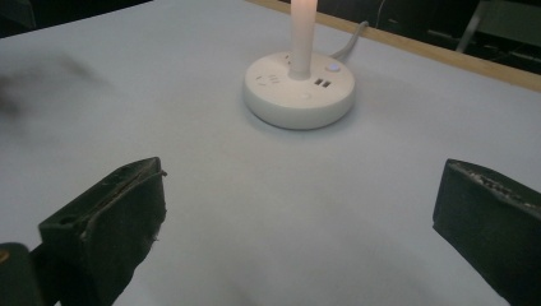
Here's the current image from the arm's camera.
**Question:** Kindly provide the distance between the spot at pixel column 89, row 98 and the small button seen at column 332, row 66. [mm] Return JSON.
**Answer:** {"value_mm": 271}

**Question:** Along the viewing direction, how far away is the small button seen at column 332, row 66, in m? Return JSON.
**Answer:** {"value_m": 0.297}

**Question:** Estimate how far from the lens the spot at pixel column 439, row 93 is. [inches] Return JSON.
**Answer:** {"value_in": 12.6}

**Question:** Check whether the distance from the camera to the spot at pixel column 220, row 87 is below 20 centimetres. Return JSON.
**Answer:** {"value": false}

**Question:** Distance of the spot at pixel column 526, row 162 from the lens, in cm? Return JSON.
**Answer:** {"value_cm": 24.4}

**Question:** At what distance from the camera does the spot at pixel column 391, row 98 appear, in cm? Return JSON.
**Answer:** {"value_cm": 31.2}

